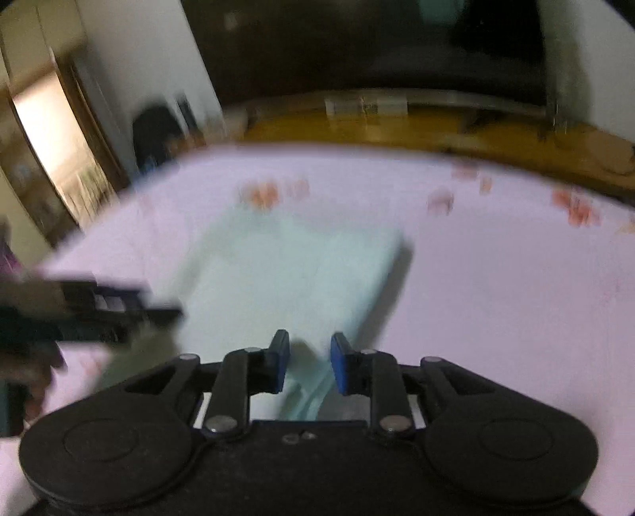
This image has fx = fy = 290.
Operator: What's the distance to the spot at pixel (244, 453) from the camera position?
Robot: about 4.8 cm
Operator: Determine the distance from the spot at pixel (515, 348) to the spot at pixel (480, 258).
Robot: about 9.6 cm
Operator: Depth check: which is nearer the camera, the spot at pixel (440, 93) or the spot at pixel (354, 102)?
Robot: the spot at pixel (440, 93)
Operator: Check whether the distance from the camera to the spot at pixel (360, 201) exceeds 16 cm. Return a boolean.
Robot: true
Operator: Work out which of the spot at pixel (480, 258) and the spot at pixel (515, 348) is closer to the camera.
Robot: the spot at pixel (515, 348)
Operator: How far off is the spot at pixel (134, 160) from whoever took this picture?
Robot: about 263.1 cm
Operator: Roughly how far is the spot at pixel (440, 93) from the spot at pixel (244, 453) in the actual scene?
Robot: about 85.3 cm
